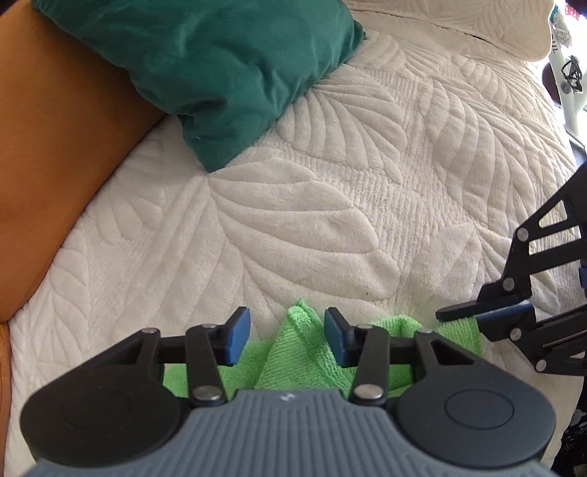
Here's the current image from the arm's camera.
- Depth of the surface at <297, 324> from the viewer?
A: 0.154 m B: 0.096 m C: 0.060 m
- A
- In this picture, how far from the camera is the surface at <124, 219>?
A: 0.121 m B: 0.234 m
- B
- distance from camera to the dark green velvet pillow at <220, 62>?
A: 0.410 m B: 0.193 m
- B
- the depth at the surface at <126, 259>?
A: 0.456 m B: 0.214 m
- B
